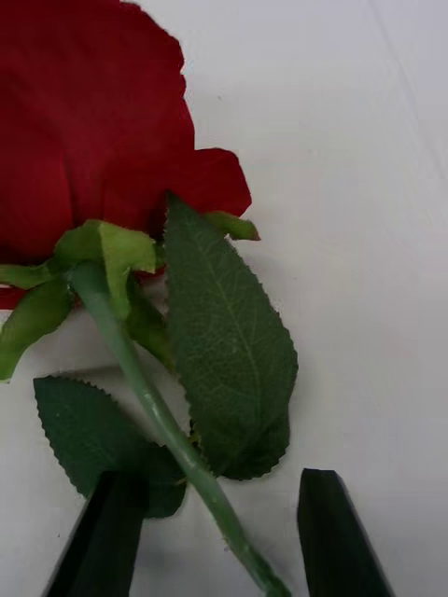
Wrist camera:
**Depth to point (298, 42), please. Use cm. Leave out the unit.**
17.0

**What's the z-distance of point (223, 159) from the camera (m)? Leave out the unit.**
0.096

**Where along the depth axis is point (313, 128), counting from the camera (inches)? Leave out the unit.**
6.1

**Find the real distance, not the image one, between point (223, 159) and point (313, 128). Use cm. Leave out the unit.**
7.9

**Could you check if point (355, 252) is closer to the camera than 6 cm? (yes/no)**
no

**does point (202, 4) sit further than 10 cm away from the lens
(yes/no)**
yes

